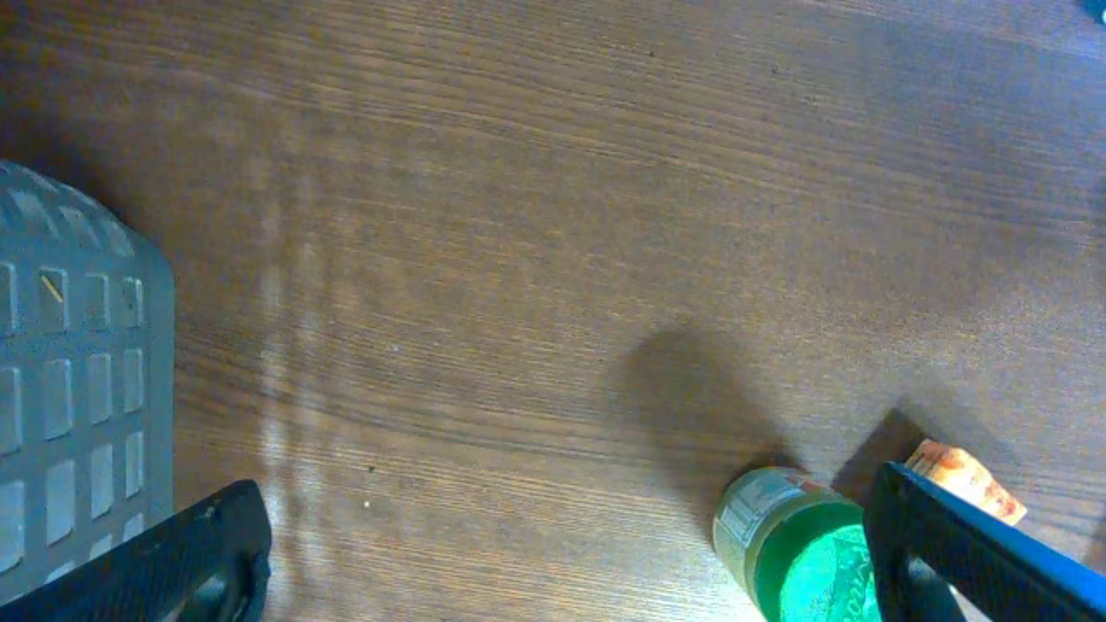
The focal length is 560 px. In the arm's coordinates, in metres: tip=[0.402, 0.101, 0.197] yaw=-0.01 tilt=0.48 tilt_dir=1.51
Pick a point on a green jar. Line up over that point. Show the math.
Green jar: at (788, 529)
Going straight down, the gripper lands at: (539, 382)
Error right in the picture ≈ 0.106 m
Error up in the picture ≈ -0.054 m
Picture right, in the arm's axes = (cos(yaw), sin(yaw)) = (cos(-0.01), sin(-0.01)) = (1.000, -0.010)
Picture up, in the arm's axes = (-sin(yaw), cos(yaw)) = (0.010, 1.000)
Move = error right × picture right + error up × picture up = 0.106 × (1.000, -0.010) + (-0.054) × (0.010, 1.000) = (0.105, -0.055) m
New position = tip + move = (0.402, 0.101) + (0.105, -0.055) = (0.507, 0.046) m
Length of the move = √(0.105² + (-0.055)²) = 0.119 m
Already lined up (within 0.02 m)? 0.119 ≥ 0.02, so no
